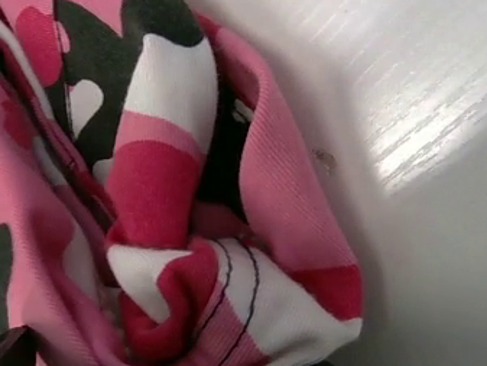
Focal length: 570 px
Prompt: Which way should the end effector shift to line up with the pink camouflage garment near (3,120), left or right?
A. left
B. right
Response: A

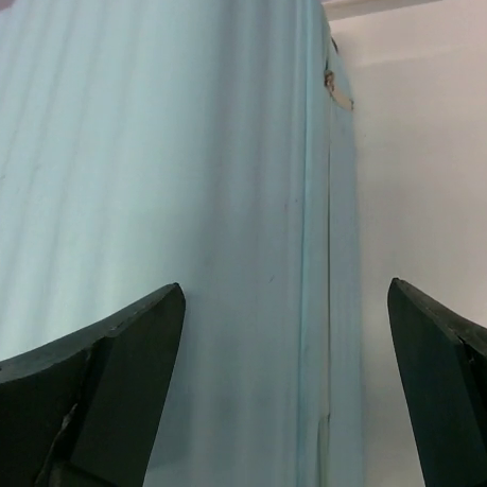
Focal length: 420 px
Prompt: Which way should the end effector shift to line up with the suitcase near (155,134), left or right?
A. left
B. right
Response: A

